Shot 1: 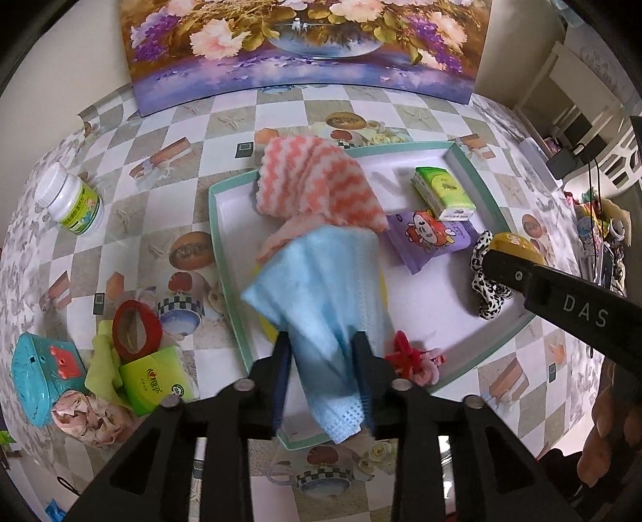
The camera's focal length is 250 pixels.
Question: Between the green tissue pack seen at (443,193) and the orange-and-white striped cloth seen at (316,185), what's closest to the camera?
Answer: The orange-and-white striped cloth

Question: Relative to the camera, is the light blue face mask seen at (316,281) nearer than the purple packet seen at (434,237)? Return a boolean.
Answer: True

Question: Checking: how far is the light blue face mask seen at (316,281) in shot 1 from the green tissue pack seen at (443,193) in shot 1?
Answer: Around 6.9 in

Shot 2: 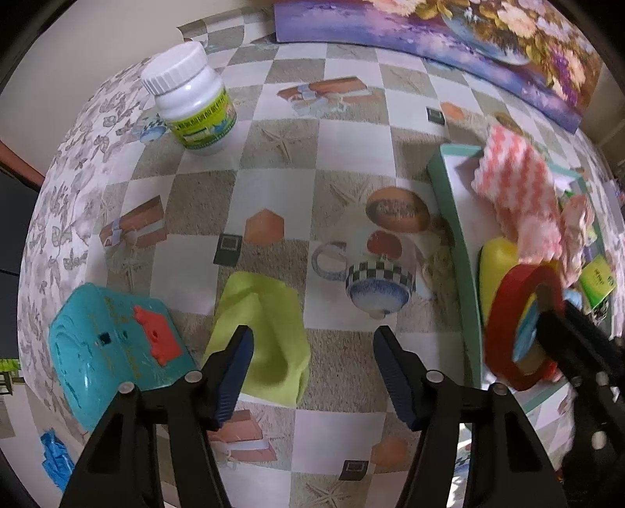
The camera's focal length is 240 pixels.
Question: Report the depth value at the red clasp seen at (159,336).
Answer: Around 5.1 in

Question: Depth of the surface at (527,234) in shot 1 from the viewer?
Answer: Around 10.0 in

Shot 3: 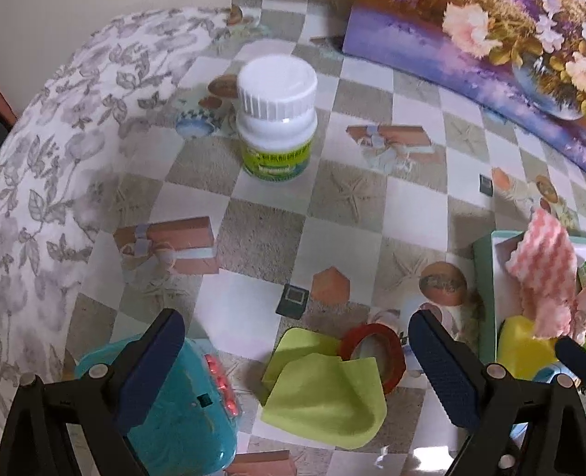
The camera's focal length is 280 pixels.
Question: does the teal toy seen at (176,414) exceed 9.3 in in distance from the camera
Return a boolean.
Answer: False

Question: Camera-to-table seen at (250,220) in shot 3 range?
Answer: Around 9.2 in

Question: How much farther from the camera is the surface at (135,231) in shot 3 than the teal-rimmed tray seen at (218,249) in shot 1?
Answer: 1.3 in

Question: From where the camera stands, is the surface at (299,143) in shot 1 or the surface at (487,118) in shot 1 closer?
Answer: The surface at (299,143) in shot 1

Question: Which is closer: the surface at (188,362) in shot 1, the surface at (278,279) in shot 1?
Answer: The surface at (278,279) in shot 1

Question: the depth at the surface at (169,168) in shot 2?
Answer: Around 7.6 in

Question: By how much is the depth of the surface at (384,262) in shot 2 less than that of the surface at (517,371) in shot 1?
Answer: 1.3 in

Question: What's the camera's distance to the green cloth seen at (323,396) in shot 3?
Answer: Around 6.4 in

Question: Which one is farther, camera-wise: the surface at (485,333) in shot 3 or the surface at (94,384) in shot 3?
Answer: The surface at (485,333) in shot 3

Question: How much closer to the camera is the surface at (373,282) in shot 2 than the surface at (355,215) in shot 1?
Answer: 1.2 in

